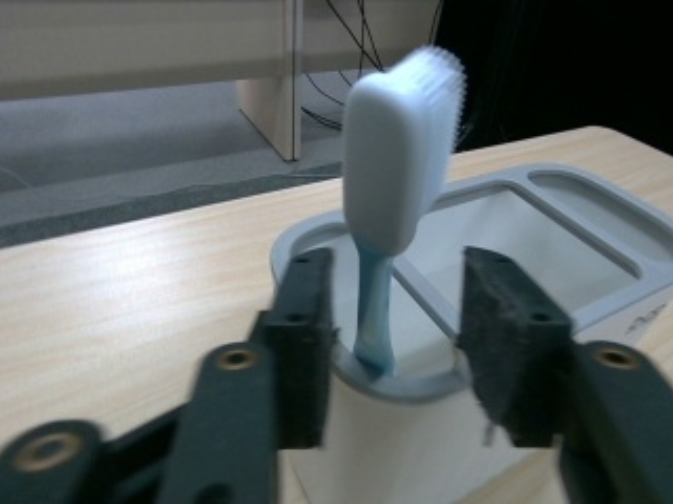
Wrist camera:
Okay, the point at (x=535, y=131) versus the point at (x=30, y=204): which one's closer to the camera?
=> The point at (x=535, y=131).
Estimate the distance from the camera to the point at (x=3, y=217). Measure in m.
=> 1.45m.
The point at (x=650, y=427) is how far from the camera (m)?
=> 0.05m.
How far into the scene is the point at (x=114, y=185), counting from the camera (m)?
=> 1.62m.
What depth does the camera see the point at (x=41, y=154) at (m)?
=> 1.76m.
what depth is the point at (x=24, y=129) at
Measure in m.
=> 1.89m.
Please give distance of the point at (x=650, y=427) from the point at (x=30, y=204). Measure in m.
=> 1.78m.
